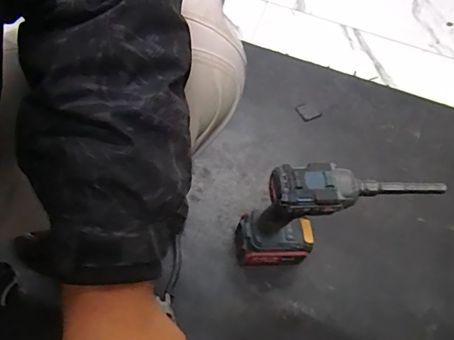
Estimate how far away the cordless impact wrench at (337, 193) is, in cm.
70.4
